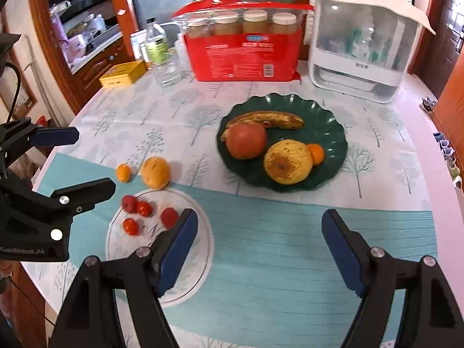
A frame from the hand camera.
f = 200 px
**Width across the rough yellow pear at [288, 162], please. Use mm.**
70 mm

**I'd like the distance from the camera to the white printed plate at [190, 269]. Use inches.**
9.3 in

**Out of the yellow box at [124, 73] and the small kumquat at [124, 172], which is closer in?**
The small kumquat

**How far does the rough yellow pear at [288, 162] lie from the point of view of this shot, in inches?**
10.6 in

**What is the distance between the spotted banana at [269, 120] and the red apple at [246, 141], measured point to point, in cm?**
7.9 cm

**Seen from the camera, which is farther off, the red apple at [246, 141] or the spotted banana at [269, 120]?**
The spotted banana

